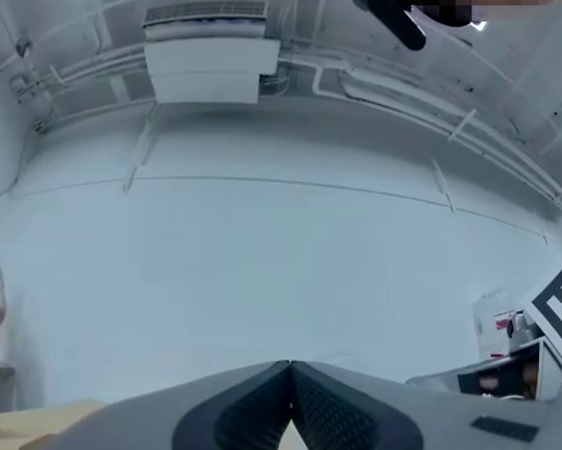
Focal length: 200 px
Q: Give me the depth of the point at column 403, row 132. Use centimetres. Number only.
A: 213.1
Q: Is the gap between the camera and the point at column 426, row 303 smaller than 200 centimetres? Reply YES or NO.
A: YES.
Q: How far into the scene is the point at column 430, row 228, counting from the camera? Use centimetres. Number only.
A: 139.0
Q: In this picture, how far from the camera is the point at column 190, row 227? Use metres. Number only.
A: 1.165
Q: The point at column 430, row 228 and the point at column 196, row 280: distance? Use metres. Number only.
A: 1.697
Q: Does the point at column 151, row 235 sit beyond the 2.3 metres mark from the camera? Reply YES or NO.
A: NO.
